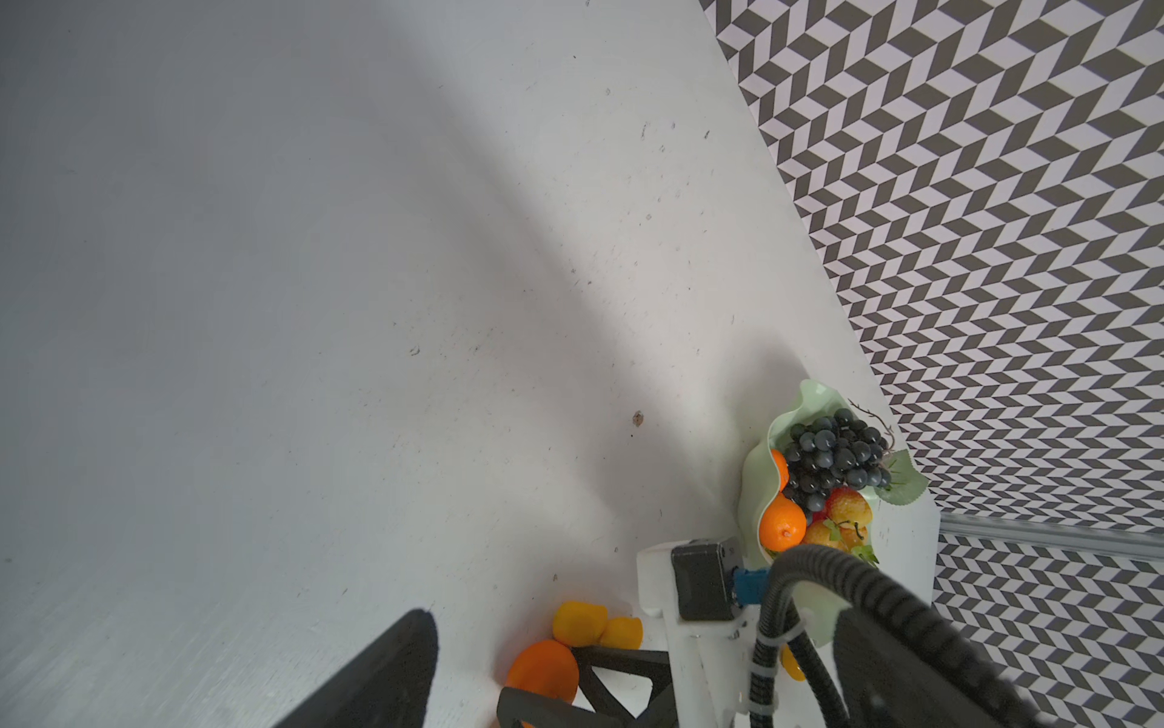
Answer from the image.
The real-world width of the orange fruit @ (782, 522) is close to 3.6 cm.
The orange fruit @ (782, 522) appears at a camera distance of 33.4 cm.
